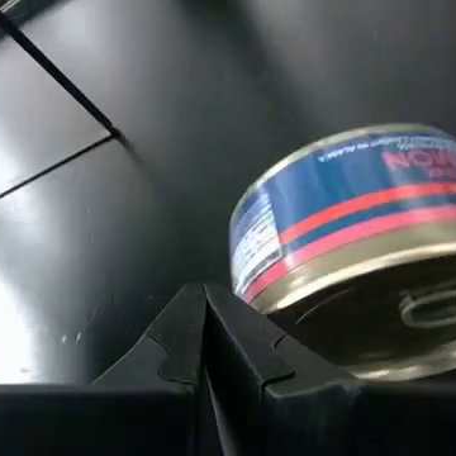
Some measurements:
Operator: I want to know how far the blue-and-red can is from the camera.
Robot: About 0.083 m
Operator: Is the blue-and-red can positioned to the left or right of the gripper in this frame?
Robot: Right
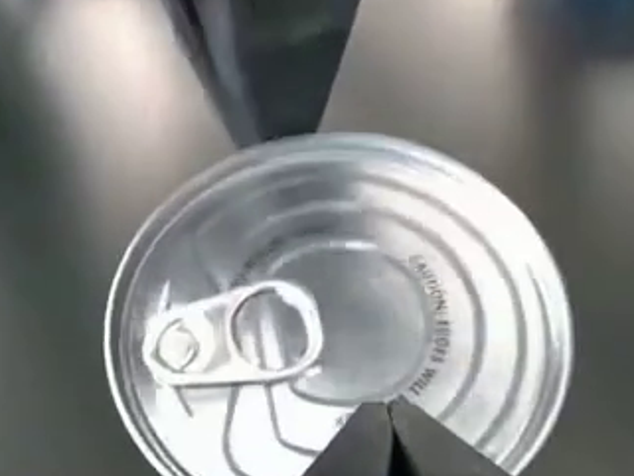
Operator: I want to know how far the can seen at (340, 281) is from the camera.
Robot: About 0.119 m
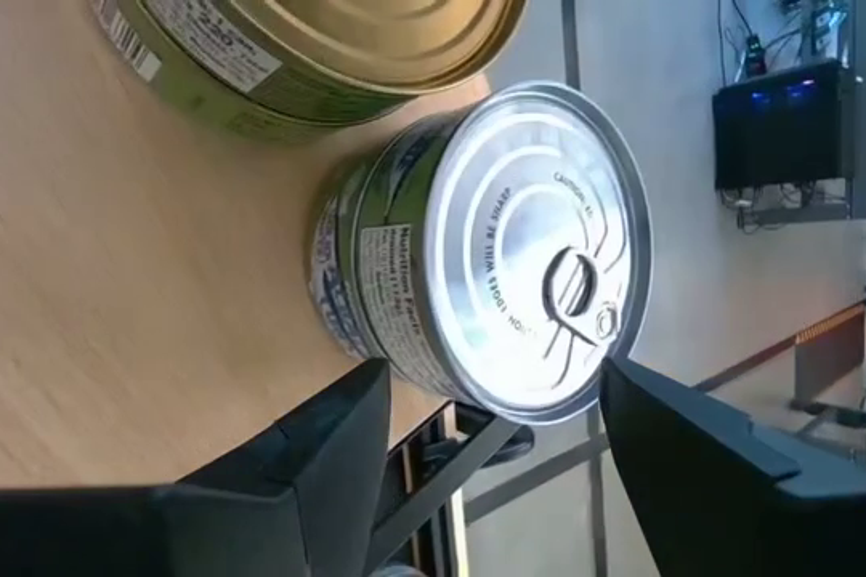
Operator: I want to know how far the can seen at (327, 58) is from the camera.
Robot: About 0.096 m
